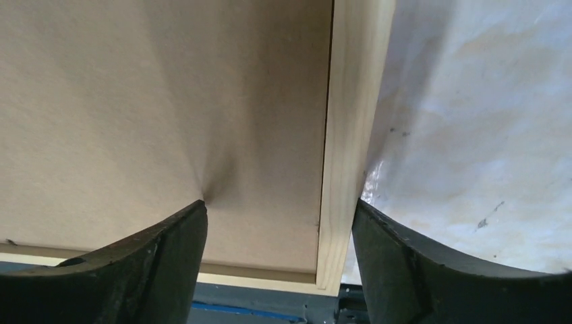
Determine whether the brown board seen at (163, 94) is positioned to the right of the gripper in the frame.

No

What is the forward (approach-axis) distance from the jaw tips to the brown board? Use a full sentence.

Along the gripper's pointing direction, the brown board lies ahead of the fingertips by 1.1 centimeters.

